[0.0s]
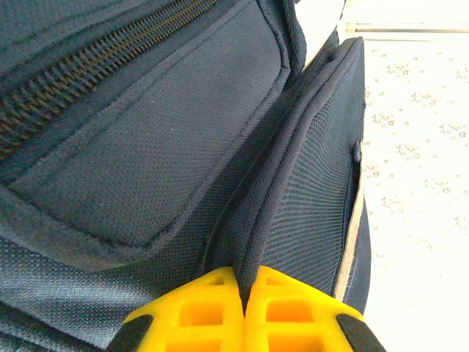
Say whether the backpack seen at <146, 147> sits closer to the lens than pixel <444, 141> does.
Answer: Yes.
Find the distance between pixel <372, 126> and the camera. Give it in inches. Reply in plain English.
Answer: 25.2 inches.
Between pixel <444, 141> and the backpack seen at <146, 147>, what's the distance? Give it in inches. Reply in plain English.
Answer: I'd say 26.5 inches.
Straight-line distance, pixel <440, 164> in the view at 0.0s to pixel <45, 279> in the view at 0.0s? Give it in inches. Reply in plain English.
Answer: Just about 27.1 inches.
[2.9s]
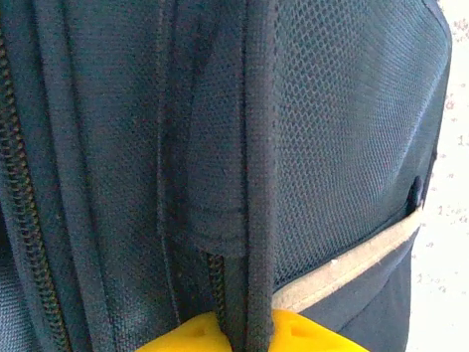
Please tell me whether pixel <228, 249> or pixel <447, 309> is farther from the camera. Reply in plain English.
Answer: Looks like pixel <447, 309>.
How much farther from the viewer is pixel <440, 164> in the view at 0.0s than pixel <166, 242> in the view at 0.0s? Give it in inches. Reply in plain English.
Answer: My estimate is 19.0 inches.
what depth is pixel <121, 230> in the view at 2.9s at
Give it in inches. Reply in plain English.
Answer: Looks like 3.7 inches.
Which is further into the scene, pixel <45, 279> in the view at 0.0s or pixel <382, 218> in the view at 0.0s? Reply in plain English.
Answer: I'd go with pixel <382, 218> in the view at 0.0s.
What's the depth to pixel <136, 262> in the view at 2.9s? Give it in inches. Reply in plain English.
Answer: 3.8 inches or so.
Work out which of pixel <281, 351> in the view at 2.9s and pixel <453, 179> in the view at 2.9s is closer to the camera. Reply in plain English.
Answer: It looks like pixel <281, 351> in the view at 2.9s is nearer.
